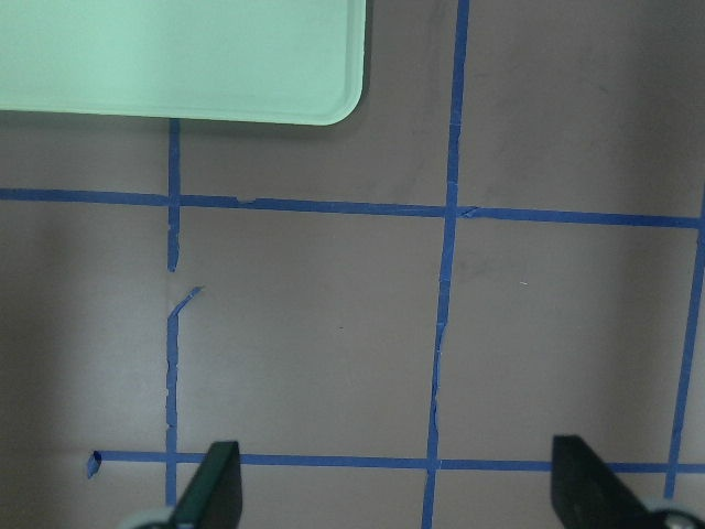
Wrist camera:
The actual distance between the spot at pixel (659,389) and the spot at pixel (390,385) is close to 256 millimetres.
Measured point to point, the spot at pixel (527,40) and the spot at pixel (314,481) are 440 millimetres apart.
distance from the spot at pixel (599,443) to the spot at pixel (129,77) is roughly 538 millimetres
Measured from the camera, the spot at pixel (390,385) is 471 millimetres away.
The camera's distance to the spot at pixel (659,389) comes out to 483 millimetres.
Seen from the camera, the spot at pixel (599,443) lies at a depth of 487 millimetres.
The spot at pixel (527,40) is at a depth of 442 millimetres.
